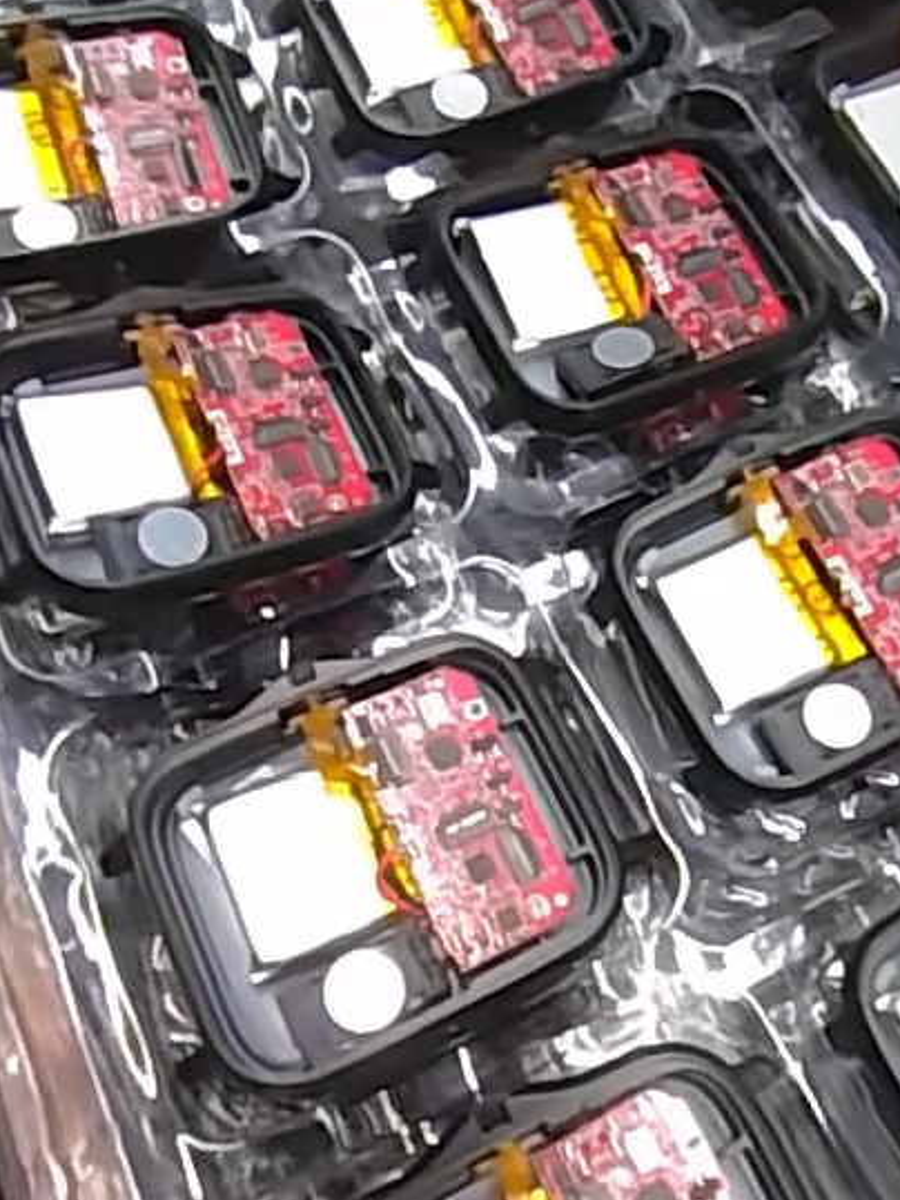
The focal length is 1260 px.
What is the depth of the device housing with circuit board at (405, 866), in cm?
12.7
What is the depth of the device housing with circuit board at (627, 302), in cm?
15.7
